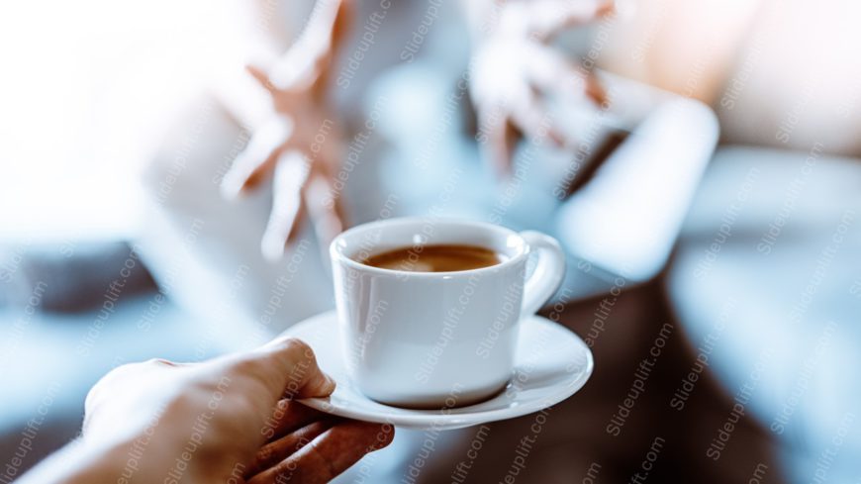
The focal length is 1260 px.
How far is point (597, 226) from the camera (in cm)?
84.9
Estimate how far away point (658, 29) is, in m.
0.81
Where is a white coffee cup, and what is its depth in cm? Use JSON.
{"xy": [436, 309], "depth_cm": 53.2}
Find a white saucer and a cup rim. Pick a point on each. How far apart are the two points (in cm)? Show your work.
White saucer: at (524, 394), depth: about 54.6 cm
Cup rim: at (439, 220), depth: about 60.0 cm
Gap across the image: about 8.4 cm
Depth gap = 60.0 - 54.6 = 5.4 cm
Total distance = sqrt(gap across the image^2 + depth gap^2) = sqrt(8.4^2 + 5.4^2) = 10.0 cm
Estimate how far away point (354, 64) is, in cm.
82.9
